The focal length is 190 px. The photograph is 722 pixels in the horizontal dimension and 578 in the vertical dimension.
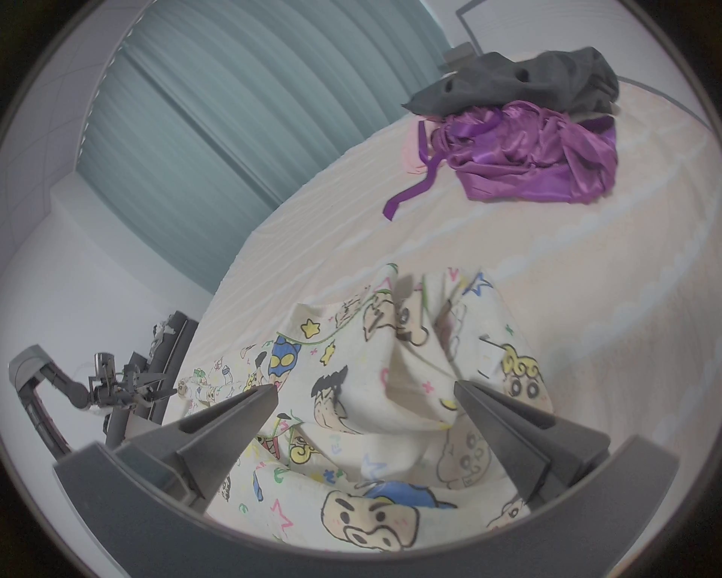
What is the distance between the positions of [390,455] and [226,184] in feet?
6.124

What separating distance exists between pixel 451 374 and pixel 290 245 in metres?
0.476

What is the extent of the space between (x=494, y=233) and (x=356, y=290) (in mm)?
149

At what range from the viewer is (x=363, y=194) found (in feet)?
1.248

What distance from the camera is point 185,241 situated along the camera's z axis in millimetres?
1579

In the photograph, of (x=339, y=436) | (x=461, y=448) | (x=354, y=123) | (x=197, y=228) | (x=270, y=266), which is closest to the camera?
(x=461, y=448)

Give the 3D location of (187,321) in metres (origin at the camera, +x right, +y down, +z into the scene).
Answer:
(-1.918, 0.364, 1.702)

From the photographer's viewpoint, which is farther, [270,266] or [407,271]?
[270,266]

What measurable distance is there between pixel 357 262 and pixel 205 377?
0.414 m

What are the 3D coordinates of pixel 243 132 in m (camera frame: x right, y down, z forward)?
(-0.832, -1.118, 1.024)

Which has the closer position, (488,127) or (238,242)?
(488,127)

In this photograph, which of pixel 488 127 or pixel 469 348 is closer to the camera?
pixel 469 348

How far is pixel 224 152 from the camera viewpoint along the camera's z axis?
109.6 cm

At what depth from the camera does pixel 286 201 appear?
3.699ft

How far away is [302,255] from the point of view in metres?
0.379

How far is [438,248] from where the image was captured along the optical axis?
0.179 m

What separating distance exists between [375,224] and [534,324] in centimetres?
23.0

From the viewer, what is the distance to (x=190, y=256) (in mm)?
1711

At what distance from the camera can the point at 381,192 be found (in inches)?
13.20

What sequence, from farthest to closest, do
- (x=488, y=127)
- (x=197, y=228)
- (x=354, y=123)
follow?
(x=197, y=228)
(x=354, y=123)
(x=488, y=127)

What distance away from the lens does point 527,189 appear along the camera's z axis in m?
0.134

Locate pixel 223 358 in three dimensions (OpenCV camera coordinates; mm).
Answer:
(-267, 135, 322)

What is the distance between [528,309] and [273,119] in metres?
1.632
